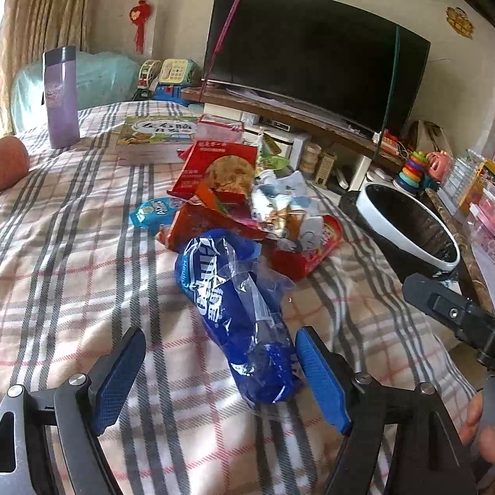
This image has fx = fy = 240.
If you stretched a string from the red cookie box seen at (218, 170) straight to the plaid blanket seen at (21, 292), how long would it be (inches)?
About 7.8 inches.
I need the actual distance from the red candy pack seen at (318, 253) to the bin seen at (410, 229), not the on-screen one. (Unit: inches)
About 13.2 inches.
Which is at less depth: the red candy pack seen at (318, 253) or the book seen at (155, 135)?
The red candy pack.
Which is nearest the camera out of the purple flask seen at (61, 96) and the red cookie box seen at (218, 170)?
The red cookie box.
Does the blue plastic wrapper seen at (237, 312) have a width larger than 3 inches? (Y/N)
N.
